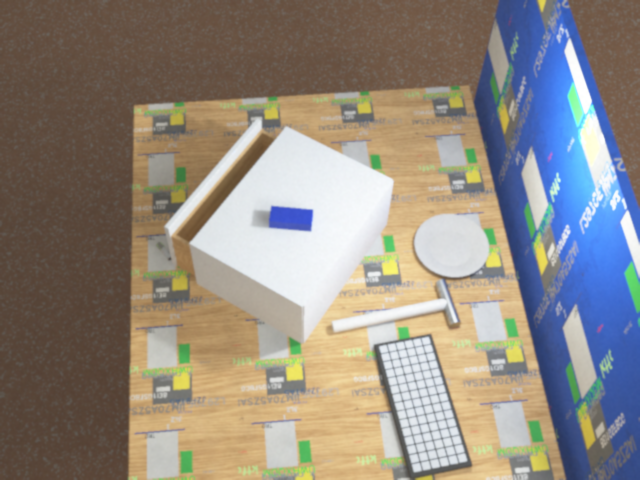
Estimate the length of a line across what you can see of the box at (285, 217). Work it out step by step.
True size ≈ 9.1 cm
Opposite edges: (269, 216), (312, 220)
Size in the image = √((312 - 269)² + (220 - 216)²) = 43 px
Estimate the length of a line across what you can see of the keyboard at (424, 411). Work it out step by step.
True size ≈ 29.5 cm
Opposite edges: (404, 339), (441, 472)
Size in the image = √((441 - 404)² + (472 - 339)²) = 138 px
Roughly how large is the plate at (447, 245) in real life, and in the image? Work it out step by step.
True size ≈ 17.0 cm
Opposite edges: (415, 245), (488, 245)
Size in the image = 488 - 415 = 73 px
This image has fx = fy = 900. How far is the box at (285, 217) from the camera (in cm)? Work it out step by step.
Depth = focal length · true size / size in the image = 900 · 9.1 / 43 = 190.5 cm
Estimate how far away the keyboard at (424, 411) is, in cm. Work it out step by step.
Depth = focal length · true size / size in the image = 900 · 29.5 / 138 = 192.4 cm
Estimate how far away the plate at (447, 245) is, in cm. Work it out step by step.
Depth = focal length · true size / size in the image = 900 · 17.0 / 73 = 209.6 cm
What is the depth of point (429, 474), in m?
1.808
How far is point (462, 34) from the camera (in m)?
3.380
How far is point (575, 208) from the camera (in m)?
1.737
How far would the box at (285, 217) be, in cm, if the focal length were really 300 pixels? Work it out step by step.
Depth = focal length · true size / size in the image = 300 · 9.1 / 43 = 63.5 cm
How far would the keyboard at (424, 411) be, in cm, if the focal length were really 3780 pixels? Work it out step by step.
Depth = focal length · true size / size in the image = 3780 · 29.5 / 138 = 808.0 cm
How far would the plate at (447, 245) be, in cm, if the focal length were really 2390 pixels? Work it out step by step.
Depth = focal length · true size / size in the image = 2390 · 17.0 / 73 = 556.6 cm
